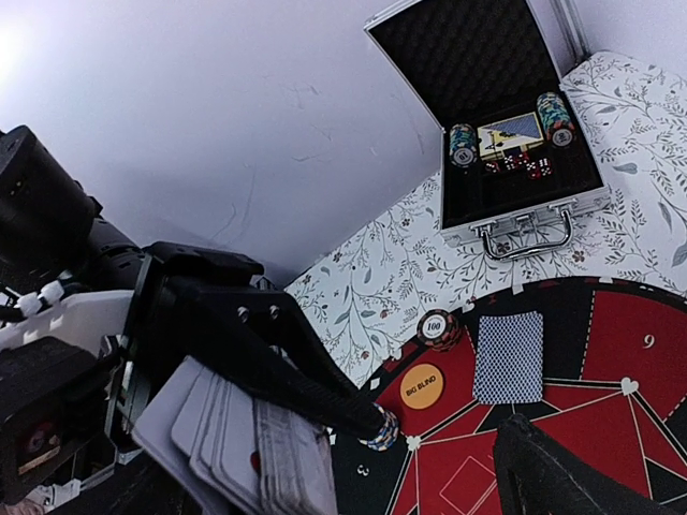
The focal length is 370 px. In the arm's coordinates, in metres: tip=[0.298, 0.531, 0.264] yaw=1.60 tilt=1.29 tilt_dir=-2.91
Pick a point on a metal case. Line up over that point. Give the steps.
Metal case: at (559, 208)
Going straight down, the gripper lands at: (525, 487)
Error right in the image ≈ 0.123 m
Error up in the image ≈ 0.241 m
Image right, in the arm's axes = (cos(yaw), sin(yaw)) = (cos(1.60), sin(1.60)) = (-0.029, 1.000)
Image up, in the arm's axes = (-sin(yaw), cos(yaw)) = (-1.000, -0.029)
Move = error right × image right + error up × image up = 0.123 × (-0.029, 1.000) + 0.241 × (-1.000, -0.029) = (-0.245, 0.116) m
Target = tip + move = (0.298, 0.531) + (-0.245, 0.116) = (0.053, 0.647) m
Length of the move = √((-0.245)² + 0.116²) = 0.271 m
Lined up to begin with (within 0.02 m)? 0.271 ≥ 0.02, so no
